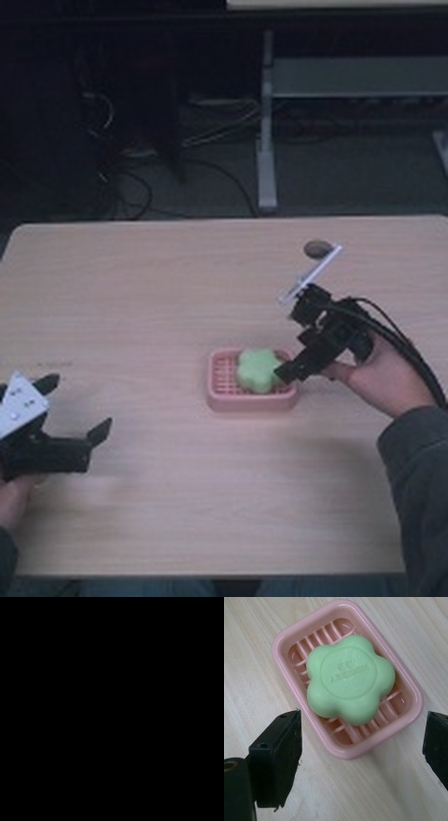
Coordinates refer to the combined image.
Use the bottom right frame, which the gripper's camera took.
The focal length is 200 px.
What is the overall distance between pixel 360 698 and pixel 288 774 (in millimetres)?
70

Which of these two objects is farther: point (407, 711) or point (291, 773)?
point (407, 711)

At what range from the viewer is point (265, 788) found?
69 millimetres

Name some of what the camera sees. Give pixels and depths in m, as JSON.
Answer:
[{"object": "pink slatted plastic soap dish", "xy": [406, 721], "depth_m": 0.143}, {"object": "flower-shaped green soap bar", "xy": [349, 680], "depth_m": 0.133}]

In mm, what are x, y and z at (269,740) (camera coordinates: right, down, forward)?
(-23, 11, 71)

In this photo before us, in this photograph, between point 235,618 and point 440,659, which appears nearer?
point 440,659

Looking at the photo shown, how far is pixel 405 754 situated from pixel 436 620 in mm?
130

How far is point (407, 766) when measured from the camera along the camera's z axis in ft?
0.56

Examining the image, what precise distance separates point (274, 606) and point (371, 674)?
0.15 meters

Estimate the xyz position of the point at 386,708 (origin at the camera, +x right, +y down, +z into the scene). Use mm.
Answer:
(41, 0, 162)

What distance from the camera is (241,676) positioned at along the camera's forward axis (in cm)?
20.5

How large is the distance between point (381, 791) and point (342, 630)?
0.14m

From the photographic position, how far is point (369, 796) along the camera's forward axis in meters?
0.17

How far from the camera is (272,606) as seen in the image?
0.22m

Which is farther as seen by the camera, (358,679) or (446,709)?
(446,709)

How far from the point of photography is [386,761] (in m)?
0.17

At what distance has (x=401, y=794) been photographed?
0.17 metres

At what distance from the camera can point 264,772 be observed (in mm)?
68
